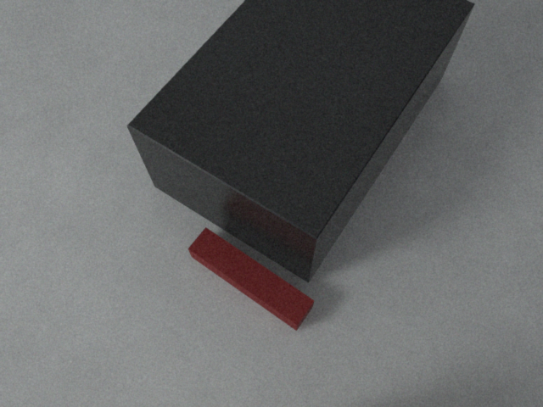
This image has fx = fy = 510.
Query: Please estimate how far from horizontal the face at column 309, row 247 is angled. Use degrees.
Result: 90 deg.
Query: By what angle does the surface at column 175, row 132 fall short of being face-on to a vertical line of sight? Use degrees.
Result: 0 deg.
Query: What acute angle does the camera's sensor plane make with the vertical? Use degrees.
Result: 64 deg.
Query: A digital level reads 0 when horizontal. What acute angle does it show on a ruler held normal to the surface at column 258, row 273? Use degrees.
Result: 90 deg.
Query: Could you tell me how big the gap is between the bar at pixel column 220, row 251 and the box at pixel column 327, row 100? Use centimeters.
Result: 0.9 cm.
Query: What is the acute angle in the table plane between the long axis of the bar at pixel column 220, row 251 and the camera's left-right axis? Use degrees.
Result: 35 deg.
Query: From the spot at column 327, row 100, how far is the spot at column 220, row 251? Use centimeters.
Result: 11.4 cm.
